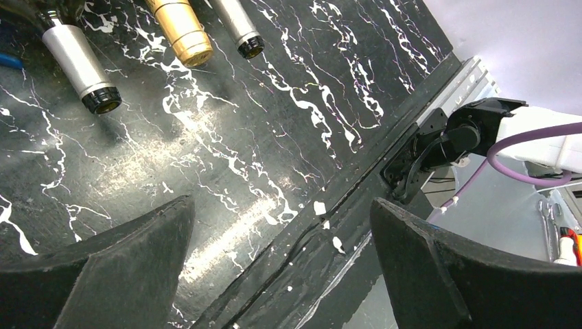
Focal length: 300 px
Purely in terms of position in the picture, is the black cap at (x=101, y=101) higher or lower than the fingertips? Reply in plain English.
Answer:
The black cap at (x=101, y=101) is higher in the picture.
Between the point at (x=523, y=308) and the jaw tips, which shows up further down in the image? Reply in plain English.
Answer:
The point at (x=523, y=308) is further down in the image.
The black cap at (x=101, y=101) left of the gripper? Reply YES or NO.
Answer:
YES
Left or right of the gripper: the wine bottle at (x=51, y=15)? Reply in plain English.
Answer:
To reach the wine bottle at (x=51, y=15), the hand has to go left.
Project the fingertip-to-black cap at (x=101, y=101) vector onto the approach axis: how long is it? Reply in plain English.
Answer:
Measured along the approach axis, the fingertips are short of the black cap at (x=101, y=101) by 11.2 cm.
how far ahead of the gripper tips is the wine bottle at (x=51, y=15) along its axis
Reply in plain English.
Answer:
For the fingertips to be even with the wine bottle at (x=51, y=15), the arm must advance 15.8 cm.
